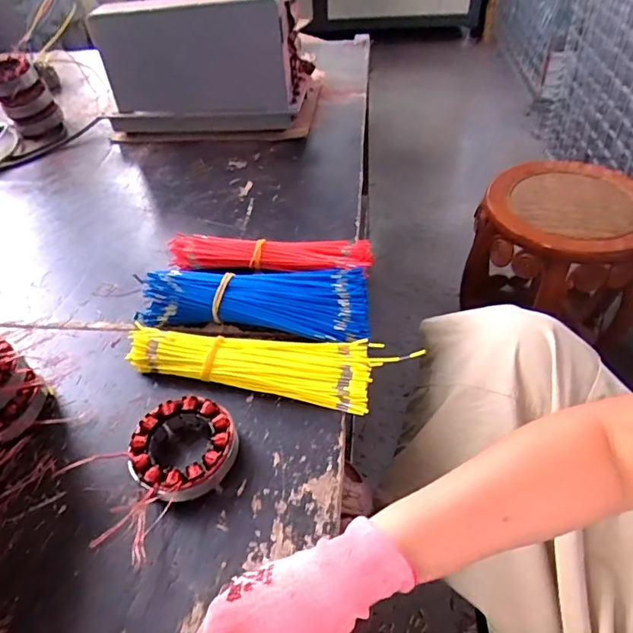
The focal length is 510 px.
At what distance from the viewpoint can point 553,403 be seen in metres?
0.48

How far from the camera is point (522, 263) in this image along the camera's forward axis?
3.087ft

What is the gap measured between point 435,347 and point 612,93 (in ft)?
2.98

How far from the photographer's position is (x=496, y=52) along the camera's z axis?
2423mm

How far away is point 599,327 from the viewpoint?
1.18m

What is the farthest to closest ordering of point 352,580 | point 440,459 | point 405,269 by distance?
point 405,269 > point 440,459 > point 352,580

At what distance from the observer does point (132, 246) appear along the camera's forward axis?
675 millimetres

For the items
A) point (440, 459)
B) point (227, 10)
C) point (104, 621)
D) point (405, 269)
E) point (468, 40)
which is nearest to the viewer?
point (104, 621)

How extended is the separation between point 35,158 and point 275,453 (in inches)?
27.94

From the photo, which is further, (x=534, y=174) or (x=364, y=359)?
(x=534, y=174)

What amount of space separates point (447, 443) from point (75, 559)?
0.36 m

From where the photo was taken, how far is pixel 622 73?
1088 millimetres

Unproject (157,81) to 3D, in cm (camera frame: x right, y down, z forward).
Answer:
(-25.3, -37.3, 80.5)

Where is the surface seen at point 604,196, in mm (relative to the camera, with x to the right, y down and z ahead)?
(555, -231, 976)

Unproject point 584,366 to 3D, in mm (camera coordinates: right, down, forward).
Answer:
(262, 49, 494)

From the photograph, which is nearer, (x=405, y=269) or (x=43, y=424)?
(x=43, y=424)

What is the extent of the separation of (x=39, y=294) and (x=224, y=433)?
1.155 feet

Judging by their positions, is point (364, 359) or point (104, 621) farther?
point (364, 359)

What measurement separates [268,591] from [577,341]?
1.289ft

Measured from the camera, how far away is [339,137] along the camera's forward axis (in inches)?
33.59

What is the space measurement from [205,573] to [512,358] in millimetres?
339

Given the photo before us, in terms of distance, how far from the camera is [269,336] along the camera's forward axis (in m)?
0.54

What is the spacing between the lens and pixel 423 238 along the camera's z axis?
5.123ft
